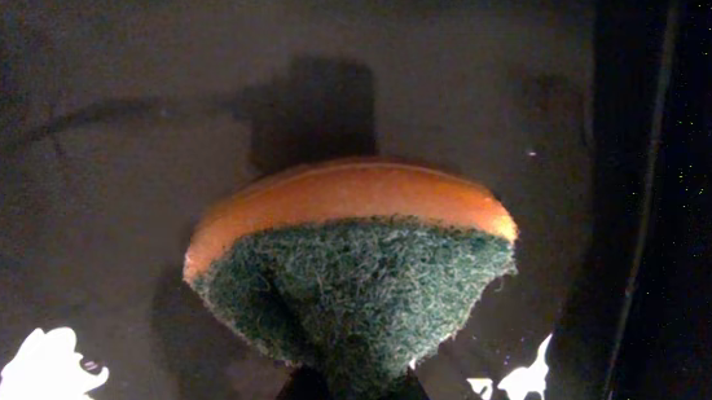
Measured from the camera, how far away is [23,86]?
7.7cm

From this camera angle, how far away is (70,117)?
0.077 m

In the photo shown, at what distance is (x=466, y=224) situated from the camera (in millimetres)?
69

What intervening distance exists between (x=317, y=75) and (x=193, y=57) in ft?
0.077

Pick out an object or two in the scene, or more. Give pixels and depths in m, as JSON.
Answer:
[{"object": "orange-and-green scouring sponge", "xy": [355, 271], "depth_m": 0.066}]

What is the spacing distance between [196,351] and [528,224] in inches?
3.14

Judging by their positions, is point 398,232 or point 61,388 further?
point 61,388

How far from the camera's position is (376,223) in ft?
0.213

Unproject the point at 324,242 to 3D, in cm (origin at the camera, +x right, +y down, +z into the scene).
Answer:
(-0.5, 0.7, 6.5)

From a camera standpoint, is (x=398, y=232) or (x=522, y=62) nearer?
(x=398, y=232)

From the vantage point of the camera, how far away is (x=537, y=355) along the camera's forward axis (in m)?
0.104

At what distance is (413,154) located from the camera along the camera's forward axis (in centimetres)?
8.7

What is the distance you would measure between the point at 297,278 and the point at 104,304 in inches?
1.94

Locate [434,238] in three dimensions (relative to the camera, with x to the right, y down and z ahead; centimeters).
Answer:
(1.2, 0.6, 6.7)

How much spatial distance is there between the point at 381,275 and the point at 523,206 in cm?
4.5

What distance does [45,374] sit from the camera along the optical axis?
90mm

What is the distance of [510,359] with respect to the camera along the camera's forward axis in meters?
0.103

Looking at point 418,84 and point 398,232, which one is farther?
point 418,84
